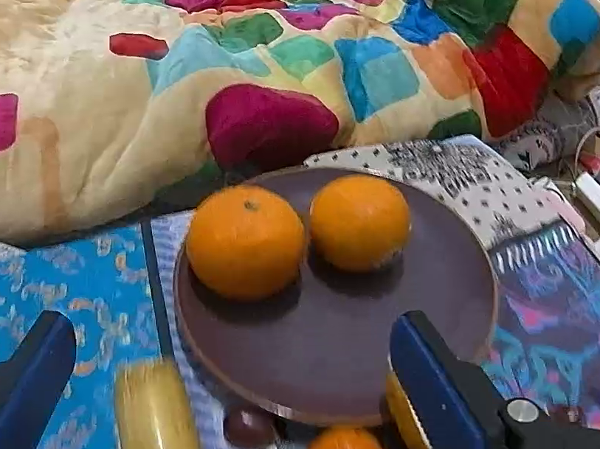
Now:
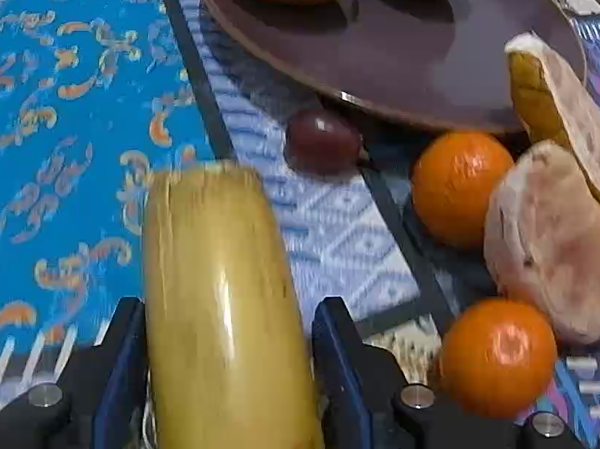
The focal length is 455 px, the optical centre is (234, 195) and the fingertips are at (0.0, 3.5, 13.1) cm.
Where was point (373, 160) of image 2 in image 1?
[286, 434]
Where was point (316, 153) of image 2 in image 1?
[243, 437]
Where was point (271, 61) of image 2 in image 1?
[218, 373]
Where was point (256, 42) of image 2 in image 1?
[209, 356]
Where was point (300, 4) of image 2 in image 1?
[249, 301]
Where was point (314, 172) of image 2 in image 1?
[241, 445]
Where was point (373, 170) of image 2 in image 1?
[285, 441]
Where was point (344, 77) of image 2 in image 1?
[269, 383]
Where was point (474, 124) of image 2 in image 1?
[361, 415]
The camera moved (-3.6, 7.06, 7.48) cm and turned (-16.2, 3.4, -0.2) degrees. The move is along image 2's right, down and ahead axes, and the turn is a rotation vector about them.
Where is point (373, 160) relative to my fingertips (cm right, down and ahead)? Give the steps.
In image 1: (286, 434)
Lens distortion: too large to triangulate
Depth ~ 15.6 cm
Right of the camera = (x - centre x) * depth / focal length = (373 - 234) * 15.6 / 455 = 4.8 cm
Down from the camera = (y - centre y) * depth / focal length = (160 - 195) * 15.6 / 455 = -1.2 cm
From the fingertips = (right, down, depth) - fingertips = (4.8, -1.2, 15.6) - (0.0, 3.5, 13.1) = (4.8, -4.7, 2.5) cm
Between the fingers? no
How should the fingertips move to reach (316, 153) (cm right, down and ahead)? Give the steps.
In image 1: (243, 437)
Lens distortion: too large to triangulate
Depth ~ 14.7 cm
Right of the camera = (x - centre x) * depth / focal length = (316 - 234) * 14.7 / 455 = 2.6 cm
Down from the camera = (y - centre y) * depth / focal length = (153 - 195) * 14.7 / 455 = -1.4 cm
From the fingertips = (right, down, depth) - fingertips = (2.6, -1.4, 14.7) - (0.0, 3.5, 13.1) = (2.6, -4.9, 1.6) cm
Between the fingers? no
